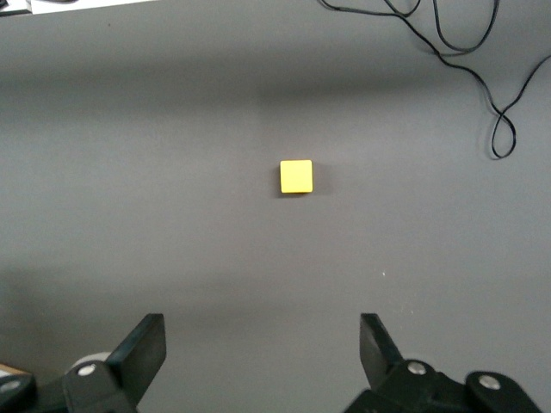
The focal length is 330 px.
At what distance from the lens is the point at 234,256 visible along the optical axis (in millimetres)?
602

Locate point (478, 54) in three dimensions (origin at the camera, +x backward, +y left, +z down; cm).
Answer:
(-54.4, -33.1, -25.3)

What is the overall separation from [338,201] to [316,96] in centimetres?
18.4

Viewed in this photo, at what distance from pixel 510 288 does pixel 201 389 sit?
59.1 cm

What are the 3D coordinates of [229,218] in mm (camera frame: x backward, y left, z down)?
(-596, 86, 20)

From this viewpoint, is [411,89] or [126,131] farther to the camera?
[126,131]

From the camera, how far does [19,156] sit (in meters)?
0.612

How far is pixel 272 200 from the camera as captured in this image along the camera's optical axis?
1.930 feet

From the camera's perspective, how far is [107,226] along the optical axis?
2.012ft

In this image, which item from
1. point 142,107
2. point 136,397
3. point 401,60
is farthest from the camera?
point 142,107

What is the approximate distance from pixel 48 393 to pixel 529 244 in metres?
0.684

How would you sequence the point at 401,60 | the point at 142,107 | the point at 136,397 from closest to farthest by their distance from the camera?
the point at 136,397, the point at 401,60, the point at 142,107

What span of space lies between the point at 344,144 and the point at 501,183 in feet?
0.897

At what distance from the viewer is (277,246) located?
1.953 feet

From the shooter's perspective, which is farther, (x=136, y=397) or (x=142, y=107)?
(x=142, y=107)

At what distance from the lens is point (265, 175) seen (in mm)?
585

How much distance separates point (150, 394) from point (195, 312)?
192 millimetres

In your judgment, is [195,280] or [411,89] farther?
[195,280]

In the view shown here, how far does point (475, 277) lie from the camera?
0.577 metres

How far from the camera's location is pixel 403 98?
0.558m

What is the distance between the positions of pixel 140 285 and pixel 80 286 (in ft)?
0.392

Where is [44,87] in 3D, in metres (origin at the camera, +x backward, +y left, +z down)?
(-0.597, 0.423, -0.218)

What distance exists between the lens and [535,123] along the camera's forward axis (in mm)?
547
